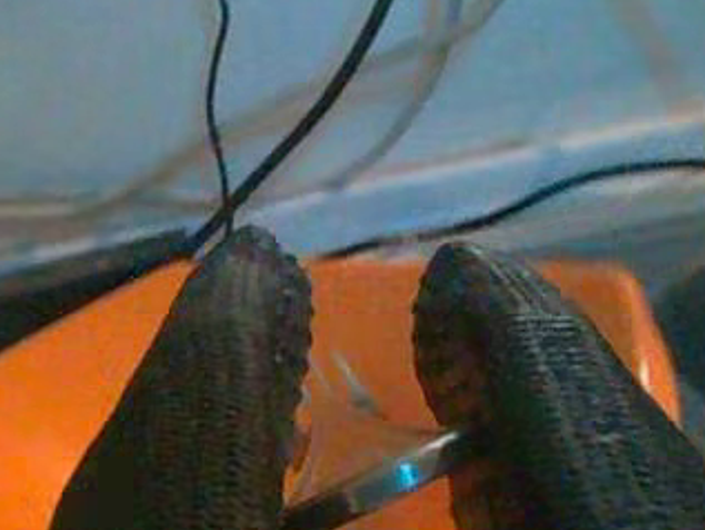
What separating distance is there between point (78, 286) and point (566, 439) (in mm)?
402

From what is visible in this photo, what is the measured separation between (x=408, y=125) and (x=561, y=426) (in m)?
0.428

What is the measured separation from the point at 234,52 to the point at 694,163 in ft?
0.835

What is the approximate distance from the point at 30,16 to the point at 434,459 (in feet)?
1.394

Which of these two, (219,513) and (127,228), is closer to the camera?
(219,513)

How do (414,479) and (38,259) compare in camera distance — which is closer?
(414,479)

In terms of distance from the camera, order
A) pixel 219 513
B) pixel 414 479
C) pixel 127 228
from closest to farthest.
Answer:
pixel 219 513 → pixel 414 479 → pixel 127 228

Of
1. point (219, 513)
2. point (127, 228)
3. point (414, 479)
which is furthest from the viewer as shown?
point (127, 228)

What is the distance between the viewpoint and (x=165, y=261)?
453 millimetres

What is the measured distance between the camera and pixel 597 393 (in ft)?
0.236

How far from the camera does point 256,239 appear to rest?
0.333ft

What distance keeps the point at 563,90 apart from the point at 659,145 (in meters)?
0.061

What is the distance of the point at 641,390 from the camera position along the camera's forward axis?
0.075 meters

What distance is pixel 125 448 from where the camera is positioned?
0.068m

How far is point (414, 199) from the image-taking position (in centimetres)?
49.3

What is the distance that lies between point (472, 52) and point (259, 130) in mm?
120

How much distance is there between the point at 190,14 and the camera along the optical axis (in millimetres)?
445

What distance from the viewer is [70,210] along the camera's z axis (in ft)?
1.548

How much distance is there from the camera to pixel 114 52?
0.449 m

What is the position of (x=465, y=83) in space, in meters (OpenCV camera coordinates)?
(0.060, -0.097, 0.482)

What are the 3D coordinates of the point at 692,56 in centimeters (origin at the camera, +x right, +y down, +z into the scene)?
(18.0, -11.1, 48.4)

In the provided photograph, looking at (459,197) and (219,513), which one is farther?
(459,197)

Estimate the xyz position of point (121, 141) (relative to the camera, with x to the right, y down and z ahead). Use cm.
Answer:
(-12.2, -6.5, 46.5)
